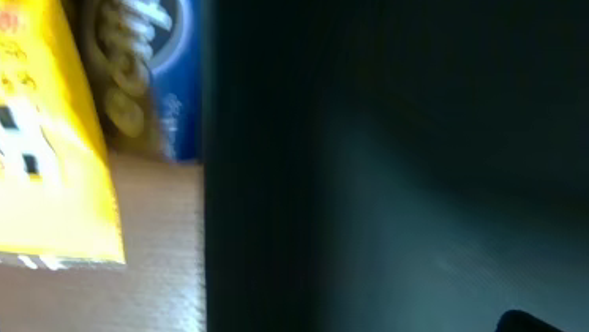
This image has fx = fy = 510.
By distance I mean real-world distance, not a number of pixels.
Distance from point (381, 301) to point (412, 318)?
=> 9 mm
How far does point (502, 249) lie from the point of view of this shot?
[1] 91 mm
[2] 138 mm
=> [2] 138 mm
Please tell me whether point (79, 87) or point (491, 255) is farther from the camera.
[1] point (491, 255)
[2] point (79, 87)
=> [1] point (491, 255)
What's the distance from my viewpoint to point (412, 318)?
[1] 143 mm
[2] 432 mm
[3] 299 mm
[4] 207 mm
=> [1] 143 mm
Could you work out the distance between point (79, 87) and point (580, 65)?
[1] 120 mm
[2] 436 mm
[3] 229 mm
=> [1] 120 mm
what is distance of point (381, 301) to the camera
[1] 258 mm
[2] 144 mm
[3] 462 mm
[4] 81 mm
=> [2] 144 mm
How far is point (580, 65) from where the picture was taken?
[1] 132 mm
[2] 210 mm
=> [1] 132 mm
